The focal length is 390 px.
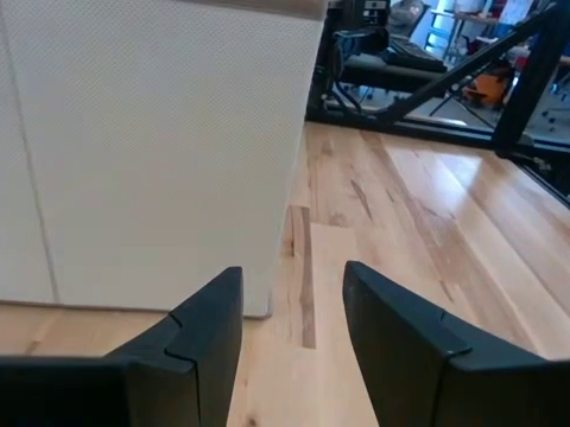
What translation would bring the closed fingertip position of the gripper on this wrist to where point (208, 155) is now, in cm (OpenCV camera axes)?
(-4.3, -5.1, 9.3)

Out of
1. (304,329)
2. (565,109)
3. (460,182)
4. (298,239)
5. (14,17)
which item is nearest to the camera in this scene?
(14,17)

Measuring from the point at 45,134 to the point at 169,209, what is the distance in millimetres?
73

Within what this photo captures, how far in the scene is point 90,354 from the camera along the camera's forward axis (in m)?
0.221

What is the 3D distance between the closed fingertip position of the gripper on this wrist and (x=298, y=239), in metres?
0.251

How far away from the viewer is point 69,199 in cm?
20.7

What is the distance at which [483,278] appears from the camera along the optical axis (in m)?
0.363

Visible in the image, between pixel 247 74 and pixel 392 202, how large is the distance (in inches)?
12.43

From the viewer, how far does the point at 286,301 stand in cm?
28.7

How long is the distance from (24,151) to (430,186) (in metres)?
0.465

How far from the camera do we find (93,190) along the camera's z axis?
0.206m

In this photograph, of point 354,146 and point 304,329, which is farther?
point 354,146

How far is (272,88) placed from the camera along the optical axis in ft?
0.619

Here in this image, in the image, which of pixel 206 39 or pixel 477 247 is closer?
pixel 206 39

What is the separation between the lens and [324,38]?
635 millimetres

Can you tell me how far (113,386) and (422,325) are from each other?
5.4 centimetres

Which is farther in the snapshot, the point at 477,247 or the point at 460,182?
the point at 460,182

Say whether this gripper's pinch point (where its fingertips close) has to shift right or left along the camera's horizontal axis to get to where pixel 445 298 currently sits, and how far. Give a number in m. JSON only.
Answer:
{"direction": "right", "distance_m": 0.131}

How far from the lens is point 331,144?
0.588 m

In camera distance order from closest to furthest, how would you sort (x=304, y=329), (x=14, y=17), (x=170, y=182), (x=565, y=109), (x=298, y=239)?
(x=14, y=17) < (x=170, y=182) < (x=304, y=329) < (x=298, y=239) < (x=565, y=109)

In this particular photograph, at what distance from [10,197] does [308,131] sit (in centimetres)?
47.9

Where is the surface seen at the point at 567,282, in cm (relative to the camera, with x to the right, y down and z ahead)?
(26.7, 6.6, 38.1)

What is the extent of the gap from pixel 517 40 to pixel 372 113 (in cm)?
24.2

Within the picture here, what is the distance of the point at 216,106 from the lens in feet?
0.623

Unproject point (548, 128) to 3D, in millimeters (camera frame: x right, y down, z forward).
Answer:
(1877, -608, 2875)

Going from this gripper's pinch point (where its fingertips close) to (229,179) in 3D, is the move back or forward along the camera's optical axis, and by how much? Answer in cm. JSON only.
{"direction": "forward", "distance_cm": 10.1}

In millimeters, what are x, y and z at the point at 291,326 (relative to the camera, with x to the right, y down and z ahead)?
(4, 79, 268)
